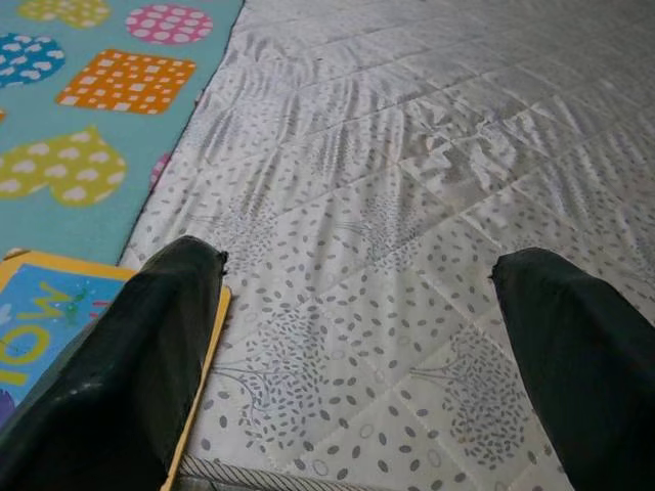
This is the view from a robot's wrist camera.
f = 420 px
How far back from the lens is point (538,64)?
A. 12.8 in
B. 41.4 in
C. 18.9 in
D. 28.0 in
Answer:
D. 28.0 in
Estimate how far from the lens point (409,84) is.
A. 52.3 in
B. 23.9 in
Answer:
B. 23.9 in
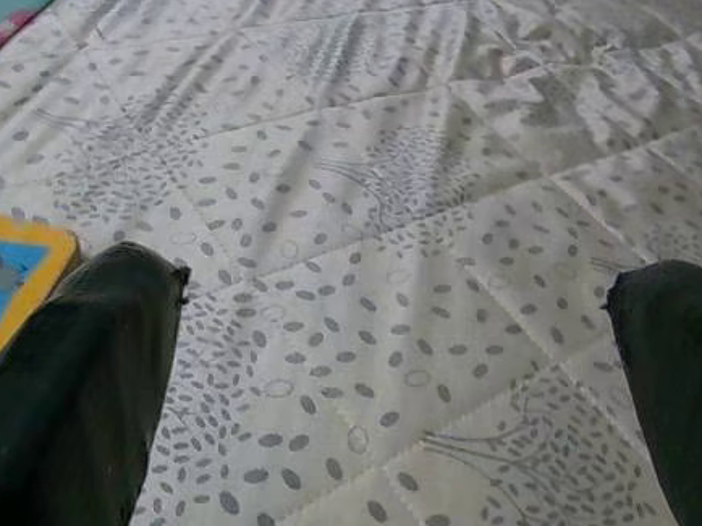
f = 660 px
How far back from the lens is point (308,347)?
A. 19.7 in
B. 5.5 in
C. 37.2 in
D. 10.4 in
Answer:
D. 10.4 in
Estimate how far from the lens point (466,352) is.
A. 5.5 in
B. 11.0 in
Answer:
B. 11.0 in
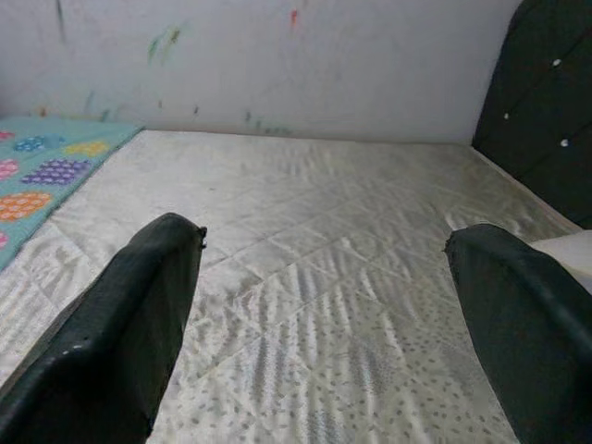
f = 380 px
How far back from the lens is point (499,71)?
A. 103.0 in
B. 32.2 in
C. 47.4 in
D. 69.9 in
Answer:
C. 47.4 in
Estimate how far from the lens point (200,136) is.
A. 96.6 in
B. 49.3 in
Answer:
B. 49.3 in
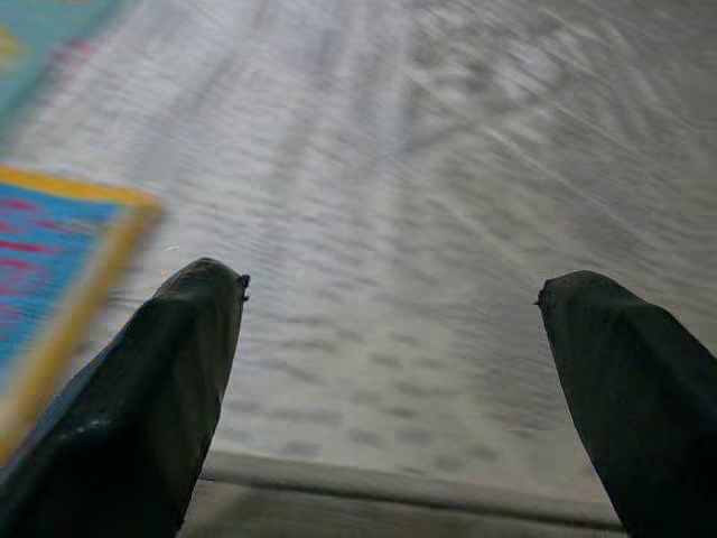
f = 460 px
How far back from the lens is point (337,201)?
A. 24.3 in
B. 5.2 in
C. 52.5 in
D. 11.3 in
Answer:
D. 11.3 in
Estimate how far from the lens point (103,95) is.
A. 12.3 in
B. 23.0 in
Answer:
A. 12.3 in
